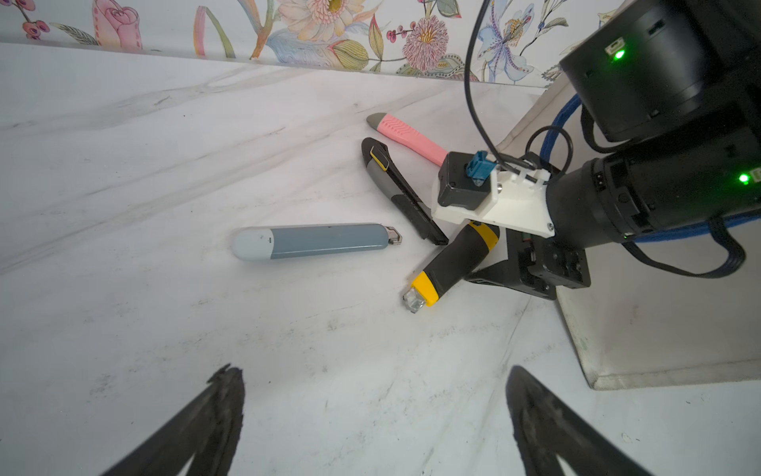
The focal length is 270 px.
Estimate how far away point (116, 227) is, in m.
0.224
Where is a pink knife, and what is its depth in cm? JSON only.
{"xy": [381, 121], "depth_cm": 36.6}
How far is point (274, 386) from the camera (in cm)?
20.1
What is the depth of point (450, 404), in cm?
22.8
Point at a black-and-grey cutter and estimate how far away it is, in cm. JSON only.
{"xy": [389, 181], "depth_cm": 31.1}
